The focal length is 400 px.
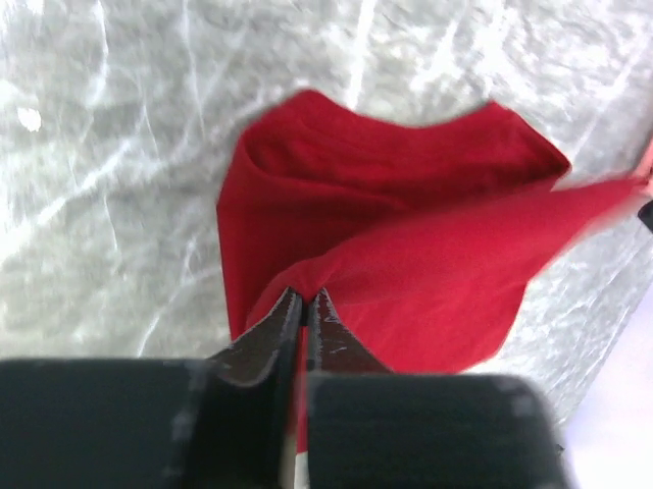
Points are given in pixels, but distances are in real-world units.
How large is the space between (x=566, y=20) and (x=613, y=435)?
27.44 inches

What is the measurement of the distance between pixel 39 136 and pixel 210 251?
0.300 ft

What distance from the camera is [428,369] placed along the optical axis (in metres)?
0.35

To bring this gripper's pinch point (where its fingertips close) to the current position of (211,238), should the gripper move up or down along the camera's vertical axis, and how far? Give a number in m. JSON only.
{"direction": "up", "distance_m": 0.022}

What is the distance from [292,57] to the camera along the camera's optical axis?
7.71 inches

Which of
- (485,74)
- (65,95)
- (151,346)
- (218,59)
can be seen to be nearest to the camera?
(65,95)

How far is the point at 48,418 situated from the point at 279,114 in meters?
0.19

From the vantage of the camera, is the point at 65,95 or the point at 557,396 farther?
the point at 557,396

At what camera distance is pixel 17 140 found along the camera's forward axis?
0.16 metres

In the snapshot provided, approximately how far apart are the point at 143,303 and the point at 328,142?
0.13 meters

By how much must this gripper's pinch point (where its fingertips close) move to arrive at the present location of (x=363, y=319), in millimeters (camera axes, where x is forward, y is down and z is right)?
(129, 33, 33)

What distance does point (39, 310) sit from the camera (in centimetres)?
18.5

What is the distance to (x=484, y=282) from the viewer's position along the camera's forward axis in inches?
12.70

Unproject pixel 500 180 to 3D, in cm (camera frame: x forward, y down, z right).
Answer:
(30.1, -5.0, 13.3)

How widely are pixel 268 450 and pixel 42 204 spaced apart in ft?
0.53

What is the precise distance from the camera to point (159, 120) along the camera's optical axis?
7.01 inches

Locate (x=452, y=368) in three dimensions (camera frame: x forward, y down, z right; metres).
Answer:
(0.376, 0.115, 0.120)

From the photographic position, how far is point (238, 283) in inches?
8.74

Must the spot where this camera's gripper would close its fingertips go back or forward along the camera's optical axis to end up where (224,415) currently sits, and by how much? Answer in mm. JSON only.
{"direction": "back", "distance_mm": 105}

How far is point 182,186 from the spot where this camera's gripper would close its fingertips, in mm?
92

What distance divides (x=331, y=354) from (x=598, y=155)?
40.7 centimetres

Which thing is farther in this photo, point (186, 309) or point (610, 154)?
point (610, 154)

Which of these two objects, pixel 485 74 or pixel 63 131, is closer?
pixel 63 131

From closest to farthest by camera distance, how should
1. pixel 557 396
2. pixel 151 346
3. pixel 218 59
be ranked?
pixel 218 59 → pixel 151 346 → pixel 557 396

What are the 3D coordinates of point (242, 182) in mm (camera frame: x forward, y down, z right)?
(204, -33, -42)

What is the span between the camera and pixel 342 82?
21.4 cm

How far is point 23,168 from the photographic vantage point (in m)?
0.16
